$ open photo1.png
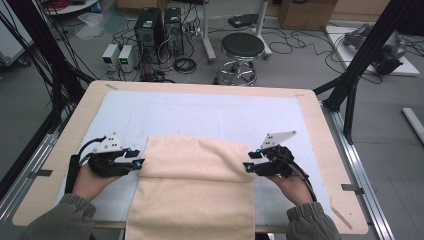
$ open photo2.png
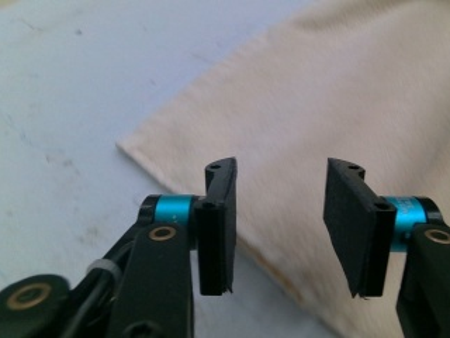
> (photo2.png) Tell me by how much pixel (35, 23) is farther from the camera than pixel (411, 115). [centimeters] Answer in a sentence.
Pixel (35, 23) sits deeper in the scene than pixel (411, 115), by 9.4 cm.
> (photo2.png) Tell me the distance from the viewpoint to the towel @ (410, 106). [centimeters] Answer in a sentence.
Seen from the camera, the towel @ (410, 106) lies at a depth of 20.3 cm.
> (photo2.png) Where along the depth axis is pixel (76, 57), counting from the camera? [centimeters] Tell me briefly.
The photo places pixel (76, 57) at a depth of 26.1 cm.
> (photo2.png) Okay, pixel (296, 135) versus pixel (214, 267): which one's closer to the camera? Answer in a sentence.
Of pixel (296, 135) and pixel (214, 267), the lower depth value goes to pixel (214, 267).
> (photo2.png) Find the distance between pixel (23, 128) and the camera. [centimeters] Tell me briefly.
Pixel (23, 128) lies at roughly 22.1 cm from the camera.
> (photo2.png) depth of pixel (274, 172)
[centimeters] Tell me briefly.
The photo places pixel (274, 172) at a depth of 18.3 cm.
